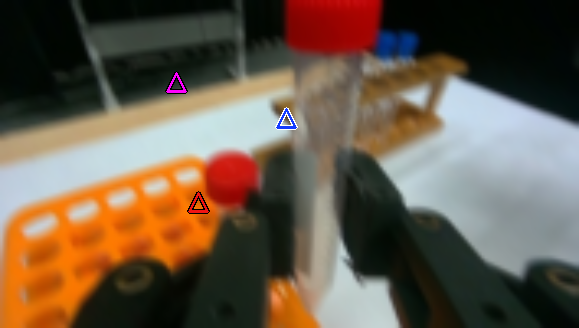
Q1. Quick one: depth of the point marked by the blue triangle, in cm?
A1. 22.3 cm from the camera.

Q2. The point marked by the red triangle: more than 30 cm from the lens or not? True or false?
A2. false

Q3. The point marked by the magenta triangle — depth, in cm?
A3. Around 182.6 cm.

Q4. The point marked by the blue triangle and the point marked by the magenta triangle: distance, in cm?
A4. About 180.9 cm apart.

